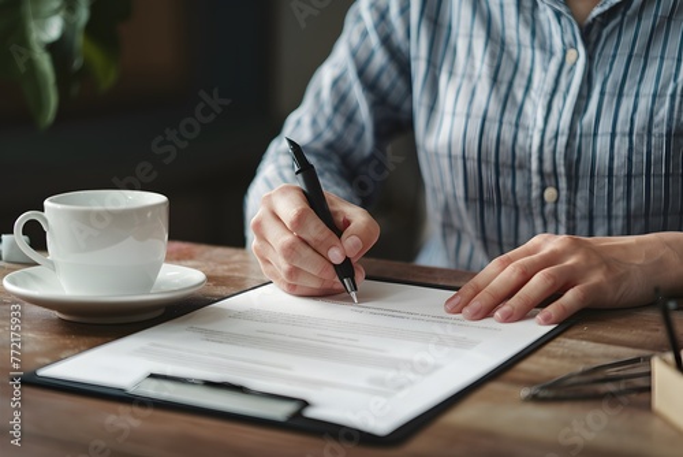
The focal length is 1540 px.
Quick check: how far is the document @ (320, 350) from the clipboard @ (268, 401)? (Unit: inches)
approx. 3.6 inches
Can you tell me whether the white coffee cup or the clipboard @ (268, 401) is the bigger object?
the clipboard
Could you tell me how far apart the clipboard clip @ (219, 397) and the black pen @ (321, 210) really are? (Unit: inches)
approx. 10.4 inches
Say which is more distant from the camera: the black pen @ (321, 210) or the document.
the black pen
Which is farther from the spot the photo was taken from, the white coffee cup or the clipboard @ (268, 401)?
the white coffee cup
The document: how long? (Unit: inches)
approx. 12.1 inches
